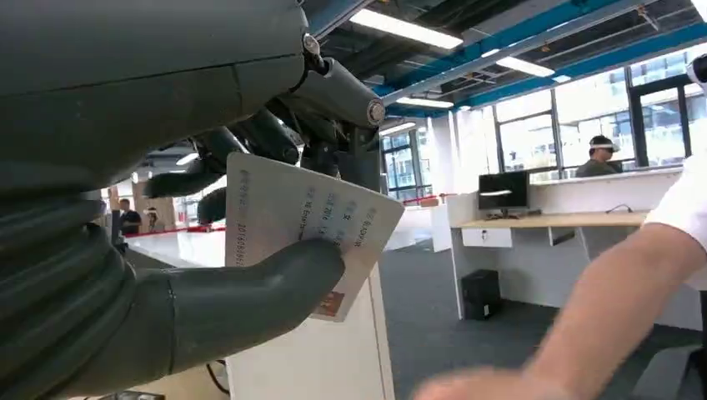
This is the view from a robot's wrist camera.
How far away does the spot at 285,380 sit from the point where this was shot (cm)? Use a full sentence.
The image puts the spot at 285,380 at a depth of 41.1 cm.
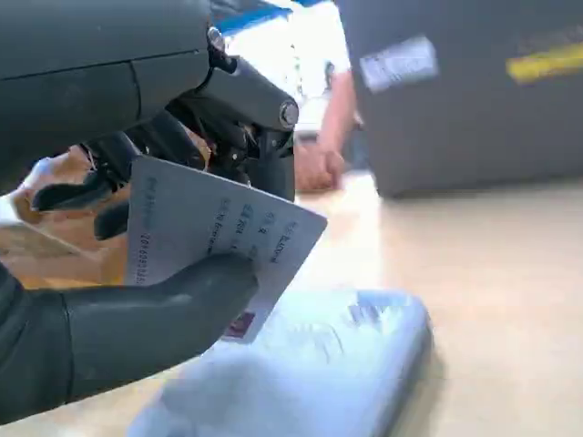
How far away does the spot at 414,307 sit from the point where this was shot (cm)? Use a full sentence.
The image puts the spot at 414,307 at a depth of 18.1 cm.
